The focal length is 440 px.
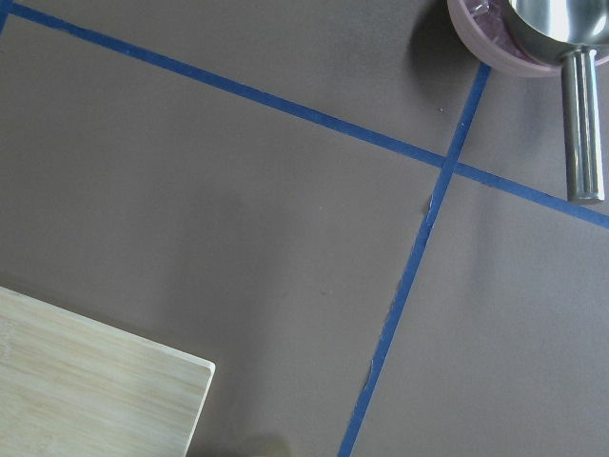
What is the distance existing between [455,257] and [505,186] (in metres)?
0.07

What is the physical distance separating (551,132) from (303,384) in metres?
0.30

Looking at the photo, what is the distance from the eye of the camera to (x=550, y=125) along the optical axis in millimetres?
375

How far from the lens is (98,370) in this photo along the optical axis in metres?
0.36

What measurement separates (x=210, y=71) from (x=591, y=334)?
15.54 inches

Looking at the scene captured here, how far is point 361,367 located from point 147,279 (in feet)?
0.64

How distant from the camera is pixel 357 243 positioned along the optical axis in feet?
1.23

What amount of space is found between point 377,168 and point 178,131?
0.564ft

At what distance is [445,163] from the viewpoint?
374mm

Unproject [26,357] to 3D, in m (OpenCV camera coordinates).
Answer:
(-0.228, 0.106, 0.358)

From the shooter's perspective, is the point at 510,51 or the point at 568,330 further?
the point at 568,330

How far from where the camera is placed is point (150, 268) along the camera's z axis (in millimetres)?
373

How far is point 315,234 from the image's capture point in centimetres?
37.4

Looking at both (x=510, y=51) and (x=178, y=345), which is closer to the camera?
(x=510, y=51)

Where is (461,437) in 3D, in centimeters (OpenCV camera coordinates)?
(13.2, 17.9, 37.4)

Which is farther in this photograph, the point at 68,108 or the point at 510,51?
the point at 68,108

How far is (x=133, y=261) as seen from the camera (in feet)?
1.23

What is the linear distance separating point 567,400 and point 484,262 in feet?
0.45

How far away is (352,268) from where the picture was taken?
37.4 cm

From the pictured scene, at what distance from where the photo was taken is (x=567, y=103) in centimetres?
27.4

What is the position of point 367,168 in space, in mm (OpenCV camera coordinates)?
(53, -49, 374)
